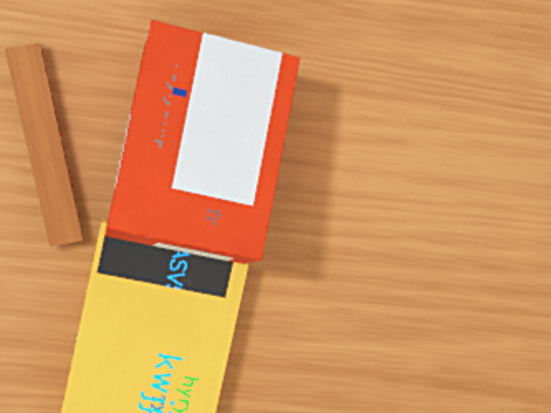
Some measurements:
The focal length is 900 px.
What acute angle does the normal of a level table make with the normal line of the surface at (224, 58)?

~10°

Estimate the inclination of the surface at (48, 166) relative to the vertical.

~90°

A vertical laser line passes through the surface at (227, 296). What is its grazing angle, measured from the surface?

~90°

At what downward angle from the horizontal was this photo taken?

~79°

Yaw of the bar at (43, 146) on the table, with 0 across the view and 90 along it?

~79°

